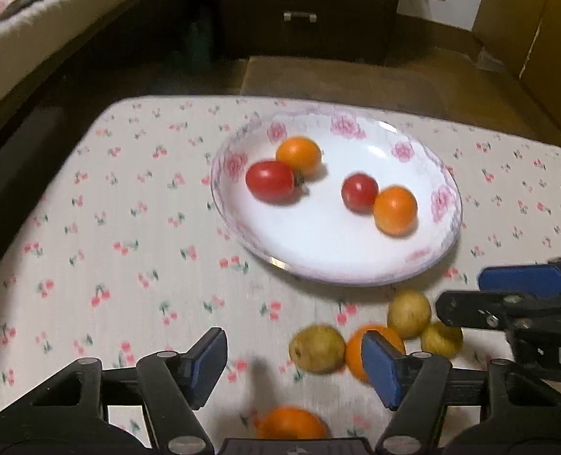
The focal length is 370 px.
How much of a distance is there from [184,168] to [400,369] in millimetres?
260

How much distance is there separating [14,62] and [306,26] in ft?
2.917

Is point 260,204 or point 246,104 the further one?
point 246,104

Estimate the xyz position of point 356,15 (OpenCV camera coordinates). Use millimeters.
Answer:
(213, -620, 914)

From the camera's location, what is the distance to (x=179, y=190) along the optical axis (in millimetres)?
288

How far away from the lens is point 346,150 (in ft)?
1.042

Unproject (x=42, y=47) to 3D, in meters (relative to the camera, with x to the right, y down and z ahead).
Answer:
(-0.249, -0.192, 0.286)

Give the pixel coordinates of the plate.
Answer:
(395, 266)

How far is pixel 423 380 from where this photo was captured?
0.082 meters

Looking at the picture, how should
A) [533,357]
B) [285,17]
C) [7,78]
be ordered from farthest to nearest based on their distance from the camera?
[285,17], [7,78], [533,357]

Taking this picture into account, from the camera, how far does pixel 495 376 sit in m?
0.076

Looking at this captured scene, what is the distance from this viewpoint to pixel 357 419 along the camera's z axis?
0.589 ft

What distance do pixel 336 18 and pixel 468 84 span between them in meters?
0.544

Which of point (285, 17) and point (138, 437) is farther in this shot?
point (285, 17)

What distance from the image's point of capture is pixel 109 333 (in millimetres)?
203

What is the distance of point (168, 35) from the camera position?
0.686 m

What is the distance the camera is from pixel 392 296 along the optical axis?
0.232 metres

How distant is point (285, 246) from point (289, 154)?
7.6 cm

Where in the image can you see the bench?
(54, 227)
